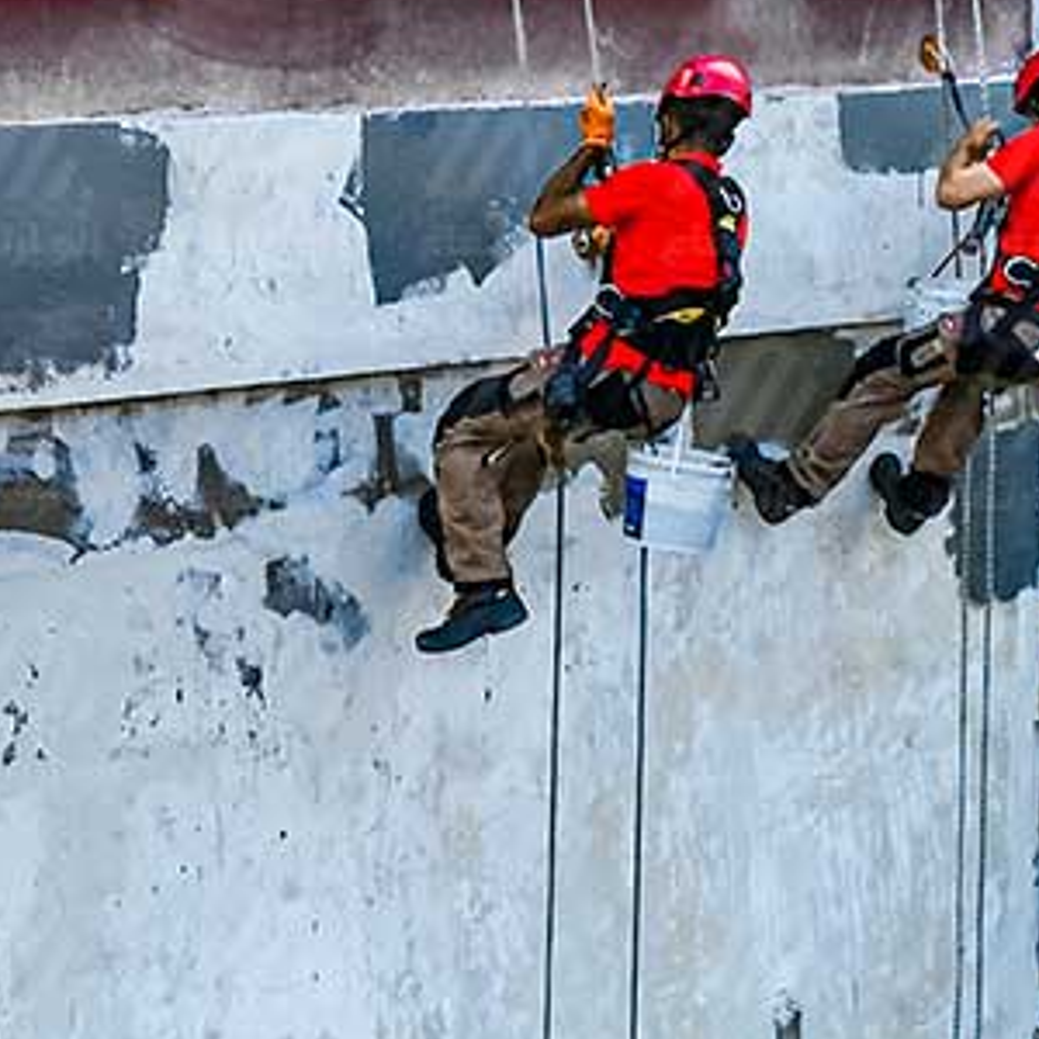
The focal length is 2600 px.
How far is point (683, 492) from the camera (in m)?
7.219
